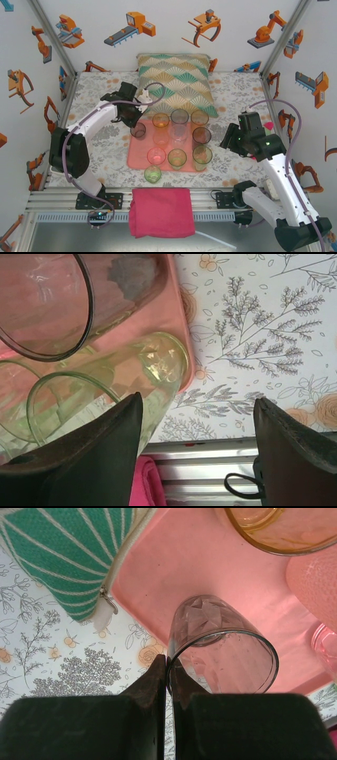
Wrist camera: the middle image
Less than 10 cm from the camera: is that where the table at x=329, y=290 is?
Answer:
no
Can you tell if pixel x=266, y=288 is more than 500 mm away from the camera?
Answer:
no
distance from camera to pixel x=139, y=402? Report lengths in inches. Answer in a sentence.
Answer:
Measured from the camera, pixel x=139, y=402 is 5.8 in away.
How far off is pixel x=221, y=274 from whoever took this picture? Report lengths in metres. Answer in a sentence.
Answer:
Looking through the camera, pixel x=221, y=274 is about 0.278 m away.
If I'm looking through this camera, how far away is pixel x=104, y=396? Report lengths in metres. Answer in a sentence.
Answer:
In this image, the depth of pixel x=104, y=396 is roughly 0.201 m.
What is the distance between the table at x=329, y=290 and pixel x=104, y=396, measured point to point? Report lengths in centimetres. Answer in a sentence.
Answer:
The direct distance between the table at x=329, y=290 and pixel x=104, y=396 works out to 19.8 cm.
